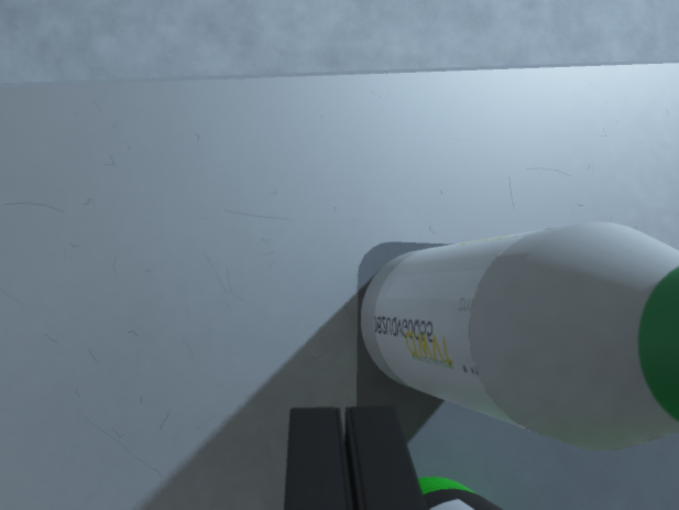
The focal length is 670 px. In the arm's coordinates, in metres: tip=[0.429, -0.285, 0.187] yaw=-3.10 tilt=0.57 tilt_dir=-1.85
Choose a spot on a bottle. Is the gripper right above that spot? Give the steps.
Bottle: at (569, 333)
Going straight down, the gripper lands at: (260, 380)
Offset right in the picture ≈ 0.042 m
Offset up in the picture ≈ 0.020 m
Picture right, in the arm's axes = (cos(yaw), sin(yaw)) = (cos(-3.10), sin(-3.10)) = (-0.999, -0.042)
Picture up, in the arm's axes = (-sin(yaw), cos(yaw)) = (0.042, -0.999)
Move = offset right · picture right + offset up · picture up = 0.042 · (-0.999, -0.042) + 0.020 · (0.042, -0.999) = (-0.041, -0.022) m
New position = tip + move = (0.429, -0.285) + (-0.041, -0.022) = (0.388, -0.307) m
Length of the move = √((-0.041)² + (-0.022)²) = 0.047 m
Lined up (within 0.02 m)? 0.047 ≥ 0.02, so no
